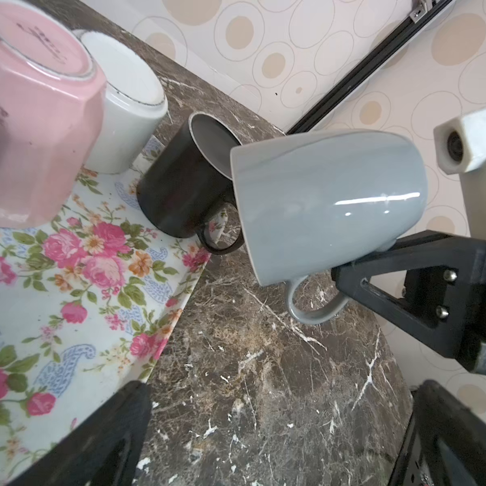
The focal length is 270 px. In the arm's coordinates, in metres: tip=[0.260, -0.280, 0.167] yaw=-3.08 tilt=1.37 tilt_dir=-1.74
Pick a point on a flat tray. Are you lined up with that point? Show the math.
Flat tray: pixel (22, 295)
Going straight down, the gripper lands at: (89, 465)
Gap right in the picture ≈ -0.079 m
Gap up in the picture ≈ 0.075 m
Picture right, in the arm's axes = (cos(yaw), sin(yaw)) = (cos(-3.08), sin(-3.08)) = (-0.998, -0.062)
Picture up, in the arm's axes = (-sin(yaw), cos(yaw)) = (0.062, -0.998)
Move = gap right * picture right + gap up * picture up = -0.079 * (-0.998, -0.062) + 0.075 * (0.062, -0.998) = (0.083, -0.070) m
New position = tip + move = (0.260, -0.280) + (0.083, -0.070) = (0.343, -0.350) m
Distance to move = sqrt(0.083^2 + (-0.070)^2) = 0.109 m
Lined up (within 0.02 m)? 0.109 >= 0.02, so no
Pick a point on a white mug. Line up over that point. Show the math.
White mug: pixel (125, 122)
Going straight down, the gripper lands at: (89, 465)
Gap right in the picture ≈ -0.093 m (measured in the arm's xy plane; from this camera angle, the point appears right of the landing spot)
Gap up in the picture ≈ 0.197 m
Picture right, in the arm's axes = (cos(yaw), sin(yaw)) = (cos(-3.08), sin(-3.08)) = (-0.998, -0.062)
Picture up, in the arm's axes = (-sin(yaw), cos(yaw)) = (0.062, -0.998)
Move = gap right * picture right + gap up * picture up = -0.093 * (-0.998, -0.062) + 0.197 * (0.062, -0.998) = (0.105, -0.191) m
New position = tip + move = (0.260, -0.280) + (0.105, -0.191) = (0.365, -0.471) m
Distance to move = sqrt(0.105^2 + (-0.191)^2) = 0.218 m
Lined up before the move (within 0.02 m)? 0.218 >= 0.02, so no
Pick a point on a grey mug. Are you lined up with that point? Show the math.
Grey mug: pixel (327, 201)
Going straight down, the gripper lands at: (89, 465)
Gap right in the picture ≈ 0.004 m
Gap up in the picture ≈ 0.082 m
Picture right, in the arm's axes = (cos(yaw), sin(yaw)) = (cos(-3.08), sin(-3.08)) = (-0.998, -0.062)
Picture up, in the arm's axes = (-sin(yaw), cos(yaw)) = (0.062, -0.998)
Move = gap right * picture right + gap up * picture up = 0.004 * (-0.998, -0.062) + 0.082 * (0.062, -0.998) = (0.001, -0.082) m
New position = tip + move = (0.260, -0.280) + (0.001, -0.082) = (0.261, -0.362) m
Distance to move = sqrt(0.001^2 + (-0.082)^2) = 0.082 m
Lined up (within 0.02 m)? 0.082 >= 0.02, so no
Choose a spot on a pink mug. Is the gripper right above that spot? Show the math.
Pink mug: pixel (29, 130)
Going straight down, the gripper lands at: (89, 465)
Gap right in the picture ≈ -0.118 m
Gap up in the picture ≈ 0.107 m
Picture right, in the arm's axes = (cos(yaw), sin(yaw)) = (cos(-3.08), sin(-3.08)) = (-0.998, -0.062)
Picture up, in the arm's axes = (-sin(yaw), cos(yaw)) = (0.062, -0.998)
Move = gap right * picture right + gap up * picture up = -0.118 * (-0.998, -0.062) + 0.107 * (0.062, -0.998) = (0.124, -0.099) m
New position = tip + move = (0.260, -0.280) + (0.124, -0.099) = (0.384, -0.379) m
Distance to move = sqrt(0.124^2 + (-0.099)^2) = 0.159 m
Lined up (within 0.02 m)? 0.159 >= 0.02, so no
